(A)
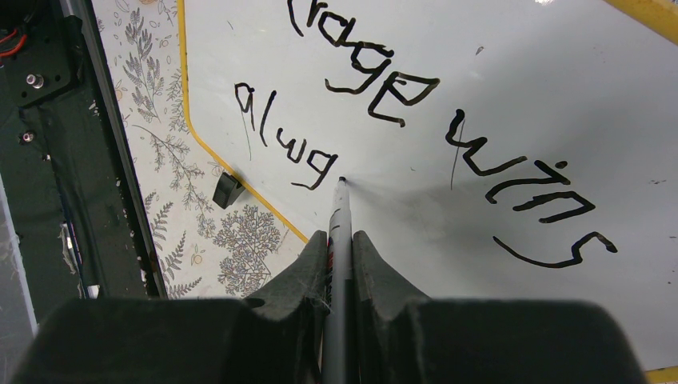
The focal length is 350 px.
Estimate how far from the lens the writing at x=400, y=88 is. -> 14.1 cm
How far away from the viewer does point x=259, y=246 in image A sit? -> 29.2 cm
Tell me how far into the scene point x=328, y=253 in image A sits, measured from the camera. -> 13.0 cm
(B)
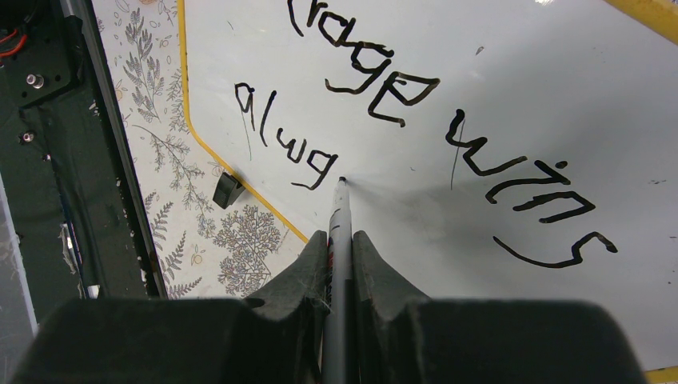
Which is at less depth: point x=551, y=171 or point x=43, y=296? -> point x=551, y=171
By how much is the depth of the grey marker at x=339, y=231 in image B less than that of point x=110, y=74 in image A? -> 18.4 cm
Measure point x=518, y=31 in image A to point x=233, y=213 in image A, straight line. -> 25.0 cm
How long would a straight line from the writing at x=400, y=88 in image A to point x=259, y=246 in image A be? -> 19.7 cm
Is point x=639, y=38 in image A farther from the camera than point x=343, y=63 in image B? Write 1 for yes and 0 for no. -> 0
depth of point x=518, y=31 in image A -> 10.6 cm
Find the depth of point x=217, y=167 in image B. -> 30.2 cm
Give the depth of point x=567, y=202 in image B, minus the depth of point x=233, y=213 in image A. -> -17.3 cm
